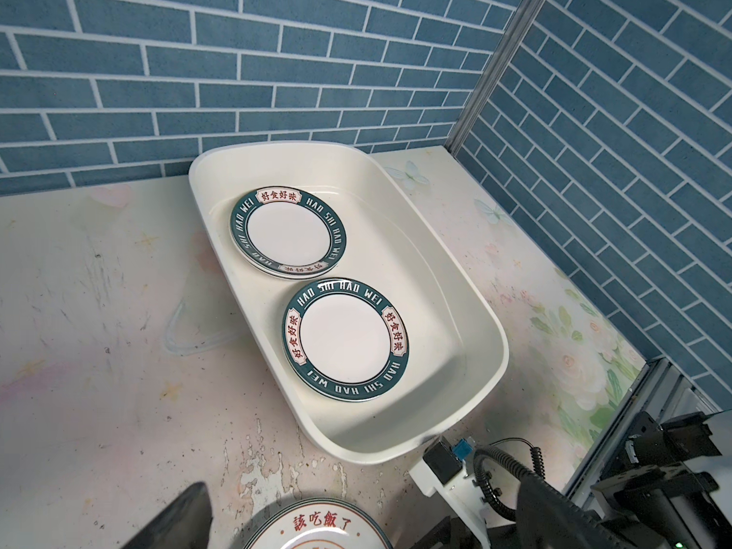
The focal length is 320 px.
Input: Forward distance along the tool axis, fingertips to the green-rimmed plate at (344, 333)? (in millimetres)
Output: The green-rimmed plate at (344, 333) is 342 millimetres ahead.
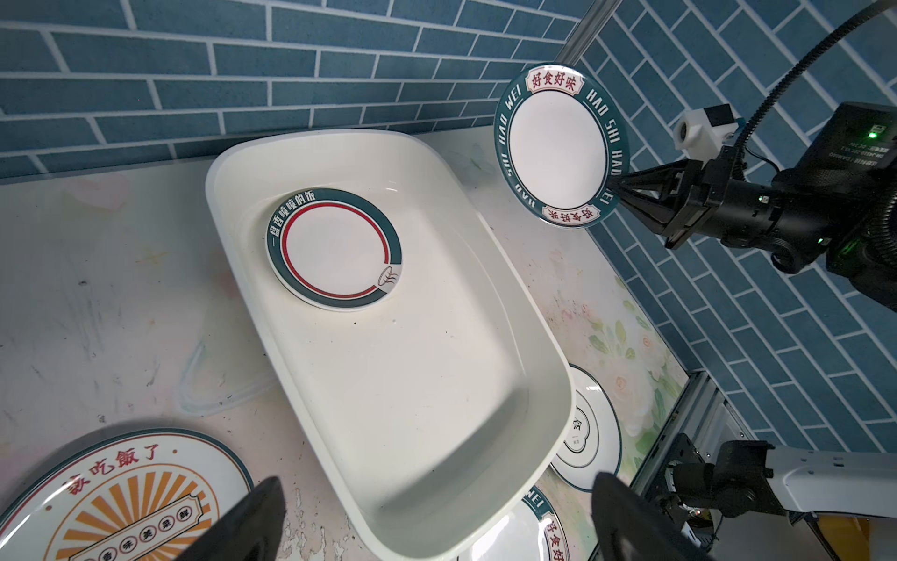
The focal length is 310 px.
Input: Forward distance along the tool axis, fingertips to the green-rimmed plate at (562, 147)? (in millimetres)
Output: The green-rimmed plate at (562, 147) is 352 millimetres ahead.
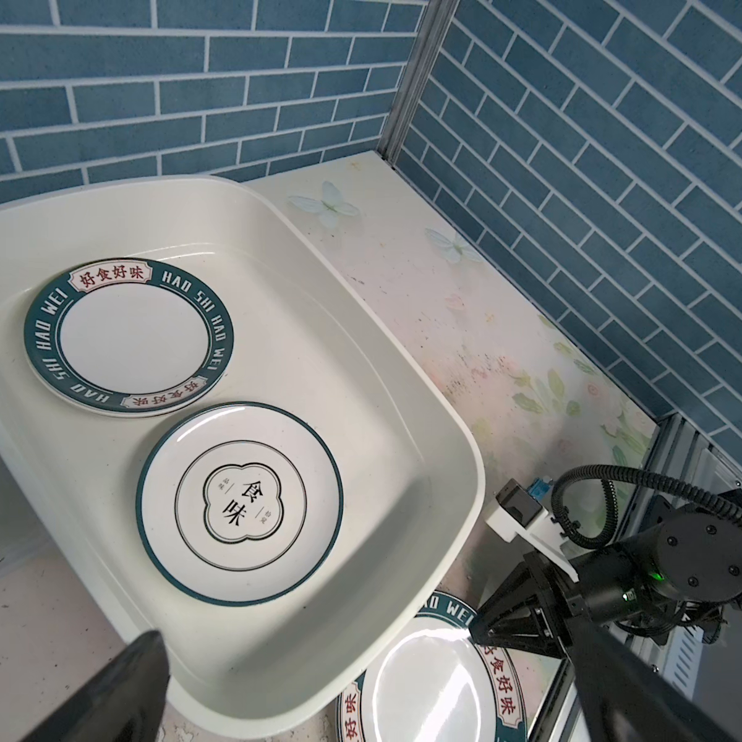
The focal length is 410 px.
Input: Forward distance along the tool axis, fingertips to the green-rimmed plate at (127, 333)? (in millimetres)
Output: The green-rimmed plate at (127, 333) is 347 millimetres ahead.
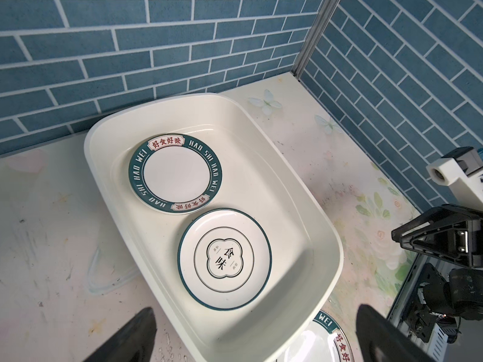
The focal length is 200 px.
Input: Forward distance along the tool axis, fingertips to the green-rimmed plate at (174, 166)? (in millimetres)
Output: The green-rimmed plate at (174, 166) is 359 millimetres ahead.
